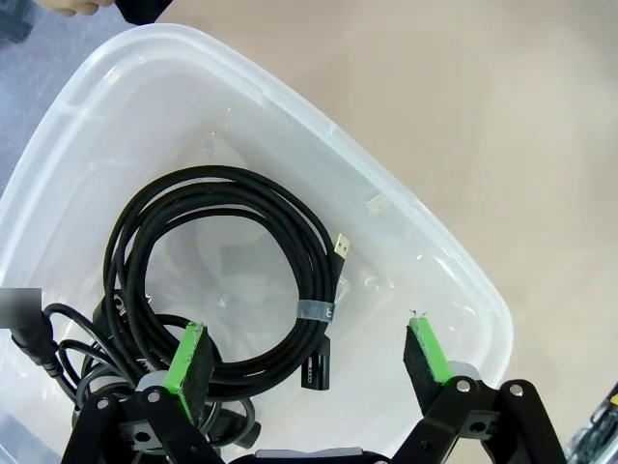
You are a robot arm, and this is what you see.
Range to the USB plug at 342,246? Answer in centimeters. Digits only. 21.8
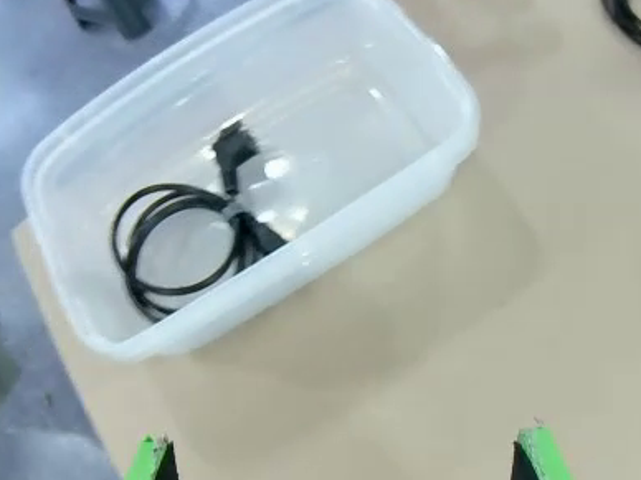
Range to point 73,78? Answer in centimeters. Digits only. 185.0
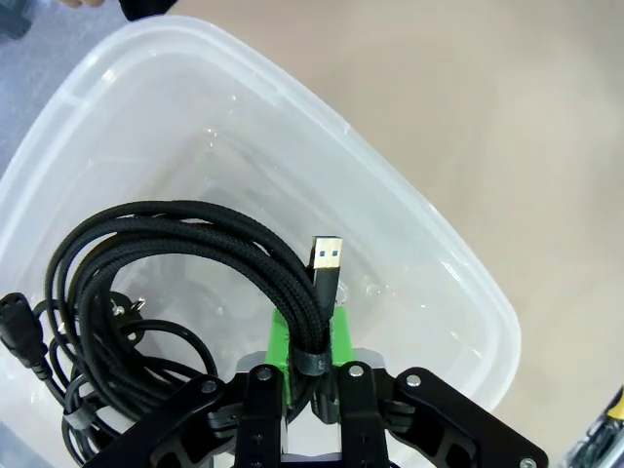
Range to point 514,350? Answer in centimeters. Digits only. 12.6
